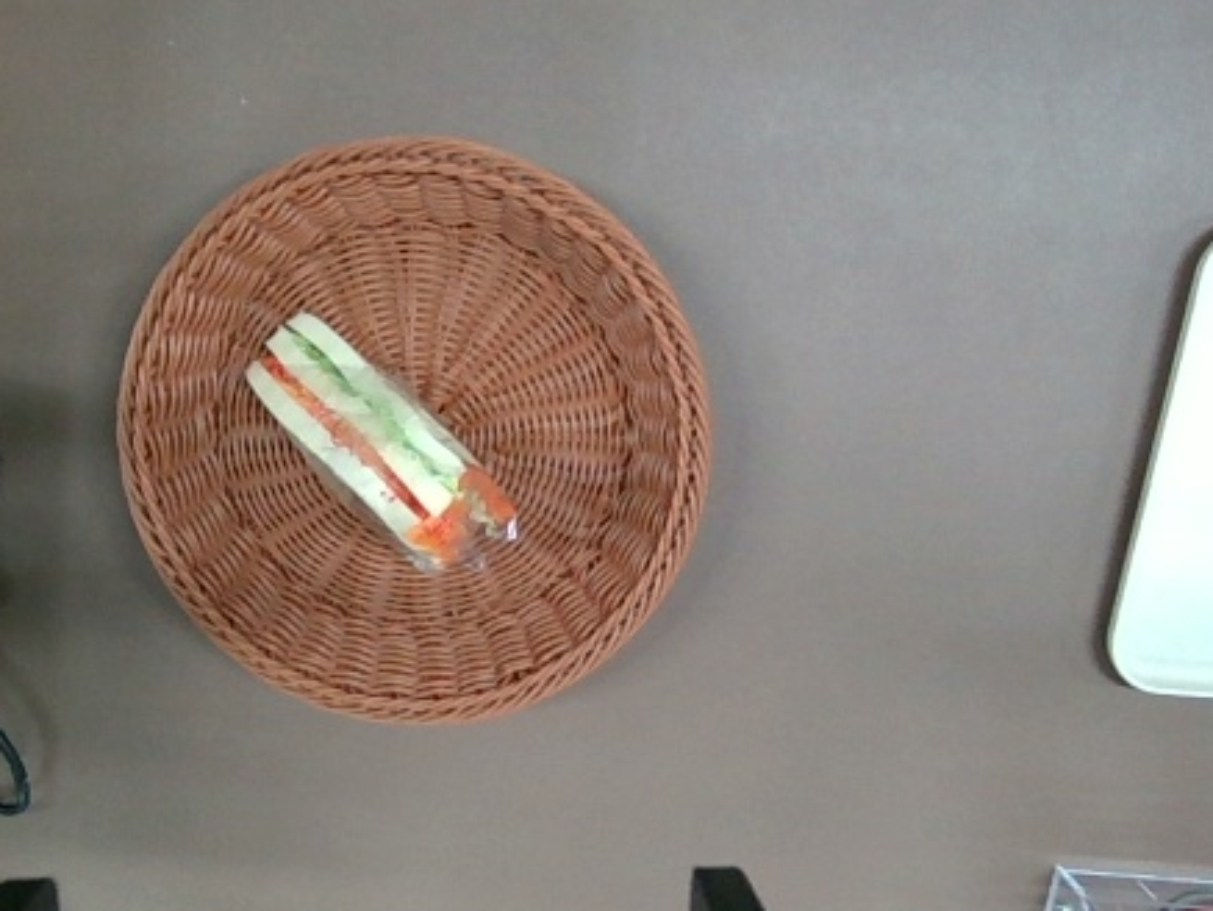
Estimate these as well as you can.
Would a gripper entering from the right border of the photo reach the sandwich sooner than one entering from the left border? No
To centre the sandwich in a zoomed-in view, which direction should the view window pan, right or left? Left
